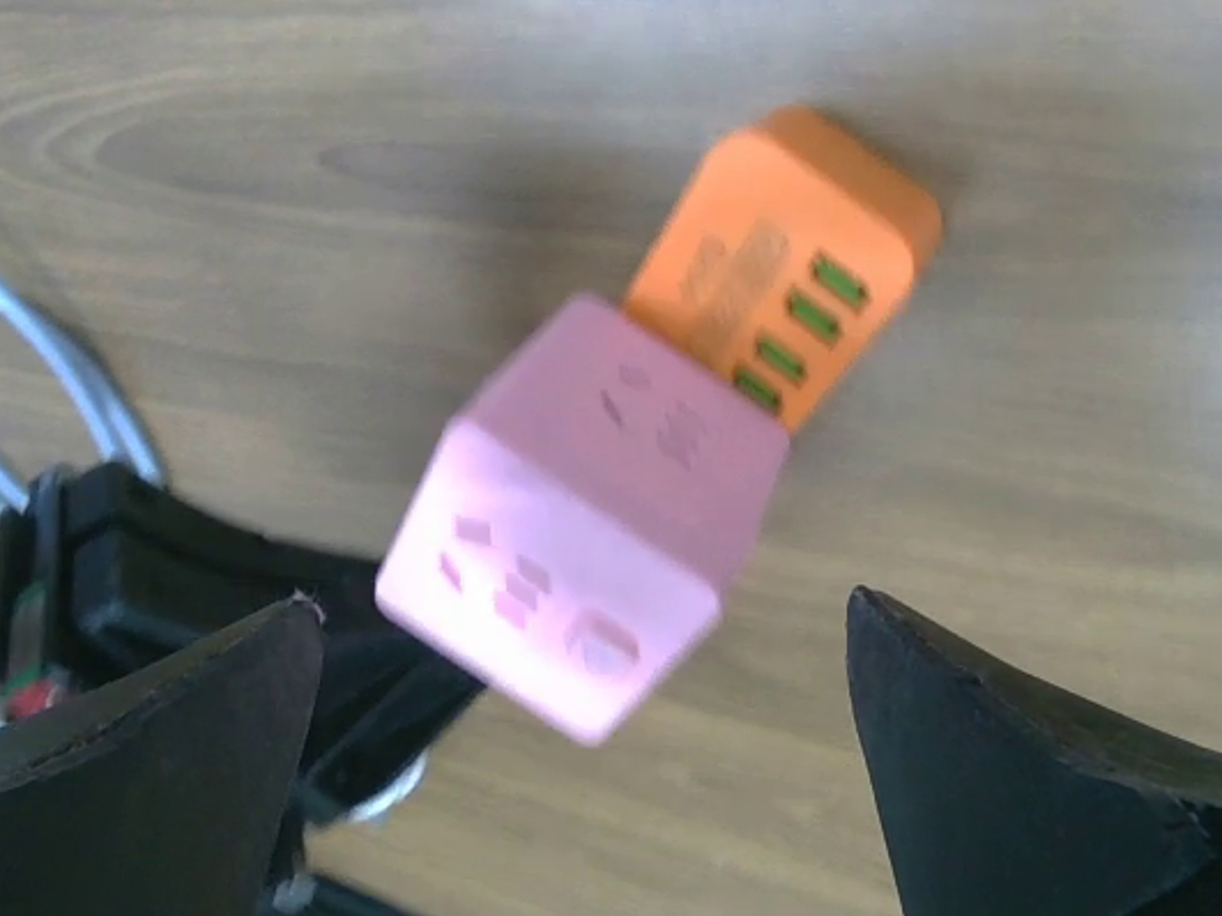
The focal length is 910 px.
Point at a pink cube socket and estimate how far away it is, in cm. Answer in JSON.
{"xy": [578, 530], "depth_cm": 16.4}
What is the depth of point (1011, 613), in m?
0.235
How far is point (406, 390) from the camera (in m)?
0.287
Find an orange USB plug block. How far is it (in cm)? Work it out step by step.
Pixel: (795, 247)
Endpoints: (708, 366), (862, 145)
Apparent span = √((862 - 708)² + (366 - 145)²) = 269 px
Actual span ≈ 5.5 cm
Depth = focal length · actual span / apparent span = 910 · 5.5 / 269 = 18.6 cm
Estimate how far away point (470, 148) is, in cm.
23.3
